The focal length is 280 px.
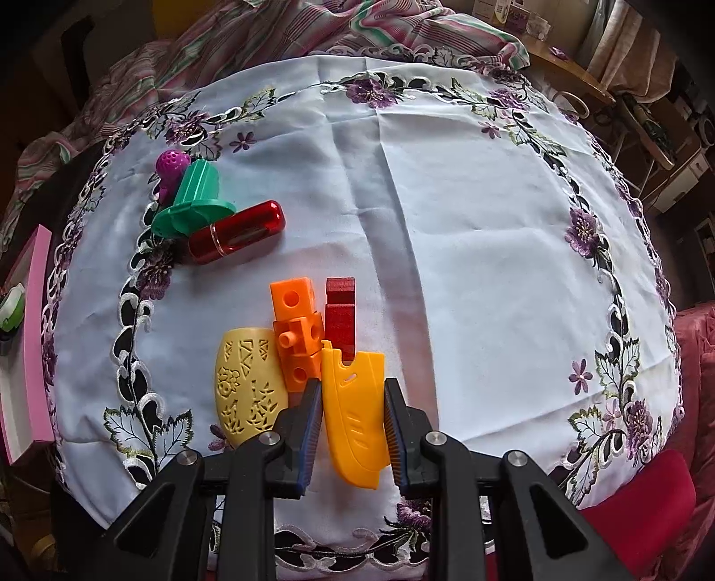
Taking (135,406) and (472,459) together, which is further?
(135,406)

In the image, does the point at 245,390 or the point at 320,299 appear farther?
the point at 320,299

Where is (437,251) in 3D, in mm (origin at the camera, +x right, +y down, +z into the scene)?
(61, -43, 186)

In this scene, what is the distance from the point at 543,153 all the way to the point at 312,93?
0.908 ft

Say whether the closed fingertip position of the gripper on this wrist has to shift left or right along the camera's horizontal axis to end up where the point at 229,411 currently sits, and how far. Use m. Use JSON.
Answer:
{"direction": "left", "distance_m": 0.066}

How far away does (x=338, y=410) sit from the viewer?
4.56 inches

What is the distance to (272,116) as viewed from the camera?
21.9 centimetres

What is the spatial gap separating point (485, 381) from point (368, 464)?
0.315ft

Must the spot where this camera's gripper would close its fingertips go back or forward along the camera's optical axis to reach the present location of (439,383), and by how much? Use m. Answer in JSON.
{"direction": "forward", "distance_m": 0.029}

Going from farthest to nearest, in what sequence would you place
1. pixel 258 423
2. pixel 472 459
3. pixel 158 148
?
pixel 158 148, pixel 258 423, pixel 472 459

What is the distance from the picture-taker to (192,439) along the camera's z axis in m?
0.145

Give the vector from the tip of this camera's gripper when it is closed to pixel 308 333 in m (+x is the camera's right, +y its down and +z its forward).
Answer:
(-0.023, -0.026, 0.008)

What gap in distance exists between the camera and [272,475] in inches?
2.60

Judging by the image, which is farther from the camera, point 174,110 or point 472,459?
point 174,110

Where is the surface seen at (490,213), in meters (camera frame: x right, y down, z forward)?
(0.115, -0.082, 0.197)

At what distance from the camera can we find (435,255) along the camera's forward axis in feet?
0.604

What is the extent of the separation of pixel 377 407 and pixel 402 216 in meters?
0.140

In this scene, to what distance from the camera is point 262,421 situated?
0.130m

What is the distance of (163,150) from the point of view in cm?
22.3

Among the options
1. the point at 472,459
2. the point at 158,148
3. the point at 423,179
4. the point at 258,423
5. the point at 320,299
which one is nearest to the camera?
the point at 472,459

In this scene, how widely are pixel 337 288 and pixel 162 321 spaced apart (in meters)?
0.138

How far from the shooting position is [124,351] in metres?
0.162

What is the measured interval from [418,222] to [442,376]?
0.365 feet

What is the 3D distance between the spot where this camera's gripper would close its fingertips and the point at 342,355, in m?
0.018

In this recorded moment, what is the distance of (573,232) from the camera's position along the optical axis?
0.639 feet

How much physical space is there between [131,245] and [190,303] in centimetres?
10.8

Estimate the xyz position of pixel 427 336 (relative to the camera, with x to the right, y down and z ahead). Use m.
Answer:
(0.048, 0.015, 0.168)
